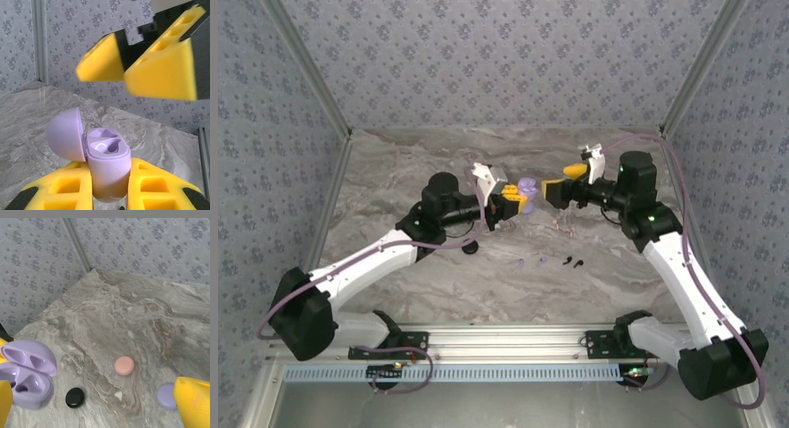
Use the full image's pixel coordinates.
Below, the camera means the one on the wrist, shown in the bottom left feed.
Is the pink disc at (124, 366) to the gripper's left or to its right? right
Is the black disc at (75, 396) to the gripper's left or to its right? left
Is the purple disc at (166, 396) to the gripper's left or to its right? right
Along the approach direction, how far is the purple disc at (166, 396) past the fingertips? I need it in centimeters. 17.9
